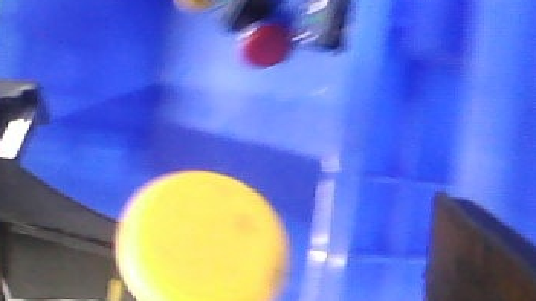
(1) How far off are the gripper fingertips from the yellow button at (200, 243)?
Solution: 48 millimeters
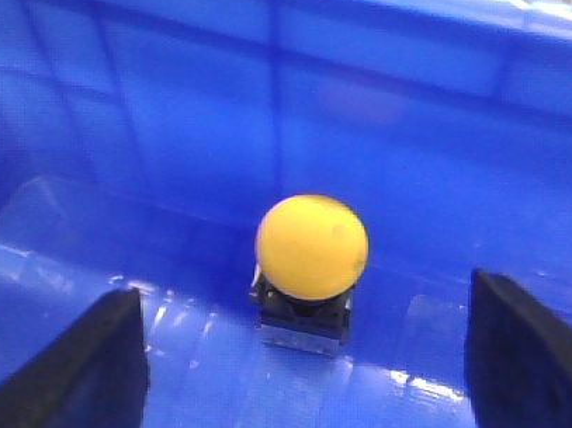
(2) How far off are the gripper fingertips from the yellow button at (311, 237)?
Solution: 119 millimeters
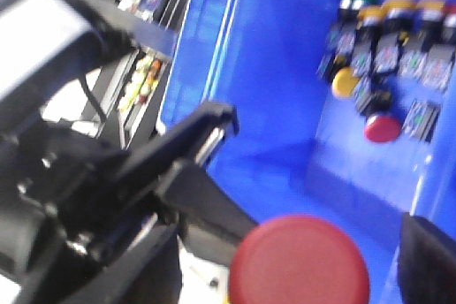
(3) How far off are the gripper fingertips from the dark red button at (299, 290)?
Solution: 15 millimeters
